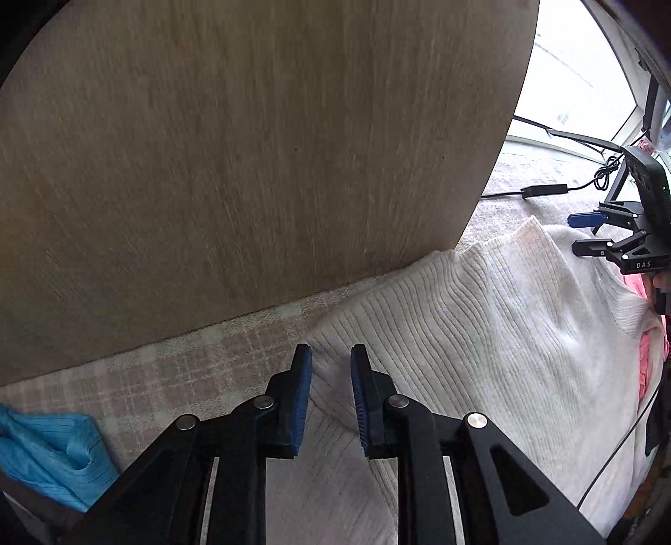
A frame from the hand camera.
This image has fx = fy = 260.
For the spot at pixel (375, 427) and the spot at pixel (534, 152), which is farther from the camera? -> The spot at pixel (534, 152), I'd say.
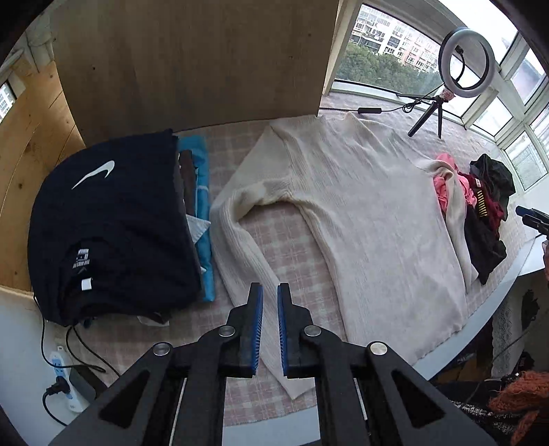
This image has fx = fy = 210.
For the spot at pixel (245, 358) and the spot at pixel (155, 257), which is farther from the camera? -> The spot at pixel (155, 257), I'd say.
